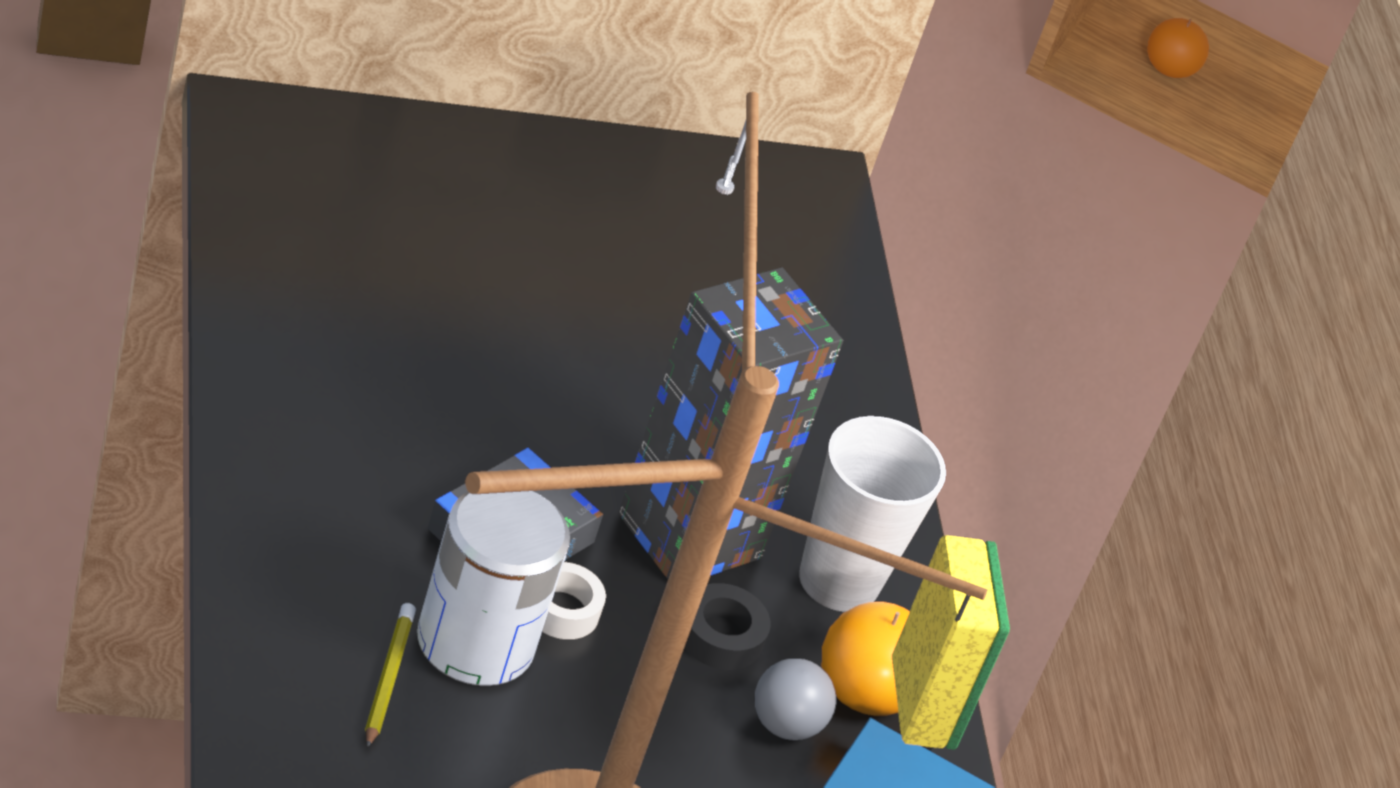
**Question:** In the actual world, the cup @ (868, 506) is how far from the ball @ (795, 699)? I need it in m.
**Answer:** 0.13

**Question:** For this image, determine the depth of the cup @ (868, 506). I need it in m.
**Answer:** 2.20

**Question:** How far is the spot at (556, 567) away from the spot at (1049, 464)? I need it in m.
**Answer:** 1.46

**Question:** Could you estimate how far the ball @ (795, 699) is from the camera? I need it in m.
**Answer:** 2.15

